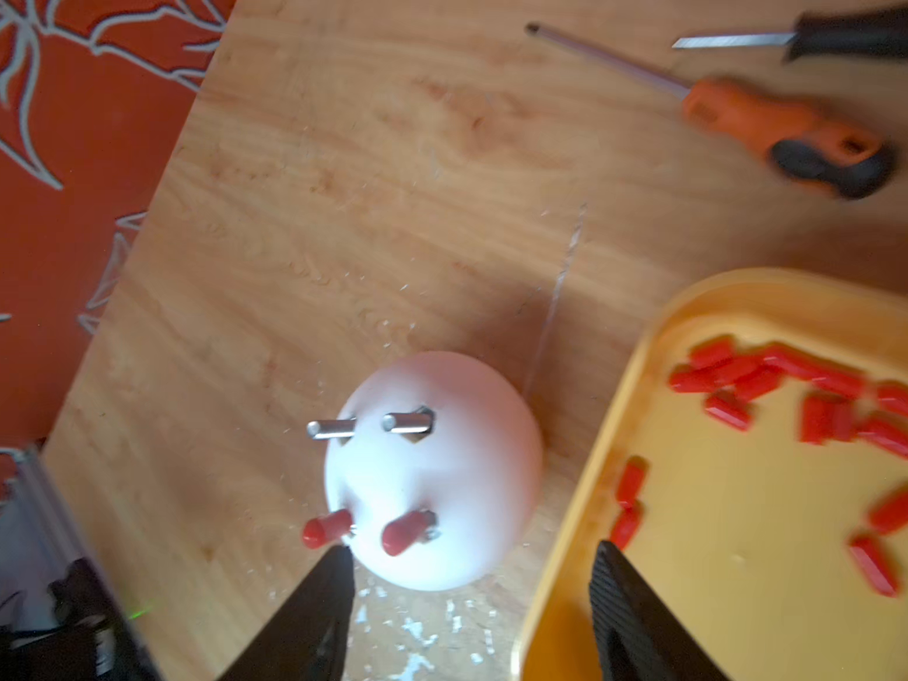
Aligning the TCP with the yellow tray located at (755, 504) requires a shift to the right.
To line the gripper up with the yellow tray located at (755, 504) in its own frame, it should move 15.2 centimetres to the right and 8.1 centimetres down.
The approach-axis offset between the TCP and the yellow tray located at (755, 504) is 9.2 centimetres.
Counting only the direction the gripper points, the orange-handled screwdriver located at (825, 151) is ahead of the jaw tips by 15.7 centimetres.
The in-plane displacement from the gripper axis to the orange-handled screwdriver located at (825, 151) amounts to 17.7 centimetres to the right and 7.9 centimetres up.
